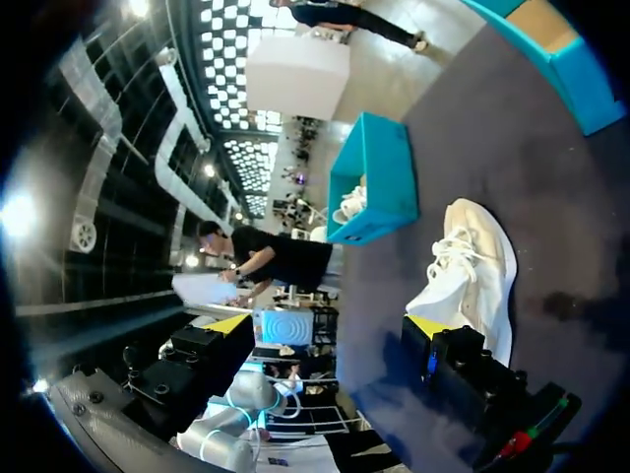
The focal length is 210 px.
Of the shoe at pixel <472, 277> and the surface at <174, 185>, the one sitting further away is the surface at <174, 185>.
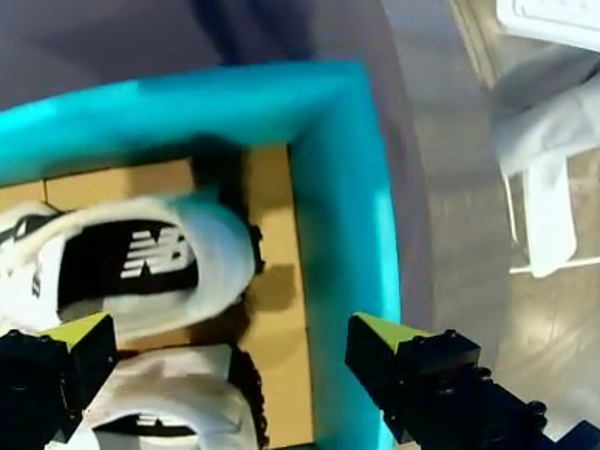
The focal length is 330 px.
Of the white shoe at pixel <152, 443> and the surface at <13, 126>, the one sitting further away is the white shoe at pixel <152, 443>.
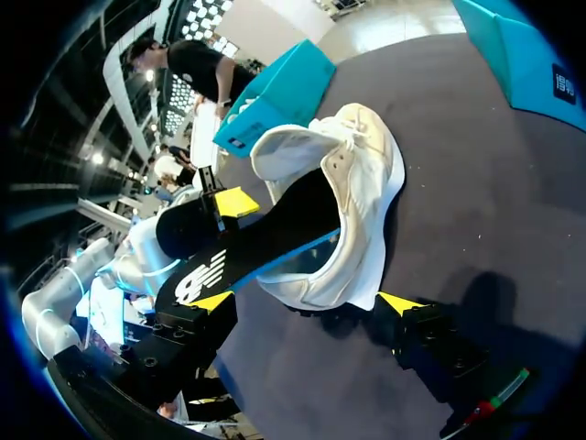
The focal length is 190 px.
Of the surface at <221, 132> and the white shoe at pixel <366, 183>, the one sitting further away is the surface at <221, 132>.
